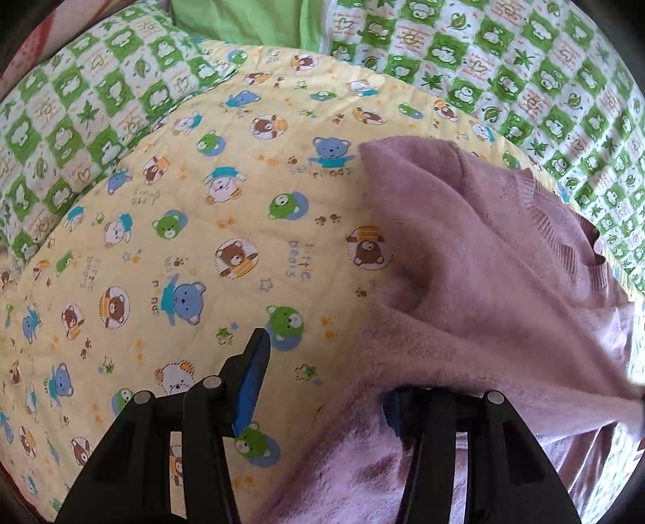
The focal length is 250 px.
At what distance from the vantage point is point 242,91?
0.686 feet

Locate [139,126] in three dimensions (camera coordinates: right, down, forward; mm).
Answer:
(-188, -150, 181)

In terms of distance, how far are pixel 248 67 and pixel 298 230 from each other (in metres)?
0.231

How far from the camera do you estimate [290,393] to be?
12.4cm

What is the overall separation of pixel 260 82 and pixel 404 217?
22.2 cm

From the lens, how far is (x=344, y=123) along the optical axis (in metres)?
0.193

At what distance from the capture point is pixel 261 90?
0.210m

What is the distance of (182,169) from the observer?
177mm

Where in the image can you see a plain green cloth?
(241, 20)

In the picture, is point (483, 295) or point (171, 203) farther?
point (171, 203)

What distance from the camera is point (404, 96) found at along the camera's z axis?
0.203 m

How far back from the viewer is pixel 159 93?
0.573 feet

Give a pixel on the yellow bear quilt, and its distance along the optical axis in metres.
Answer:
(193,225), 0.158 metres

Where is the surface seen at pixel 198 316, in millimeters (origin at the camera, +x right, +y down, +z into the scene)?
(-70, 28, 134)

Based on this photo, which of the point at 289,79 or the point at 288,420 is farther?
the point at 289,79

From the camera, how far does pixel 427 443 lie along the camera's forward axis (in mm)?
49

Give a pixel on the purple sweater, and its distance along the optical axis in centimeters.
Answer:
(463, 258), 12.0 centimeters

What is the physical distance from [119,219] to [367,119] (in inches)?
9.10

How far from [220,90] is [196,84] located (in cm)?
3.0

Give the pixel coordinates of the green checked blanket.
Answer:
(504,72)
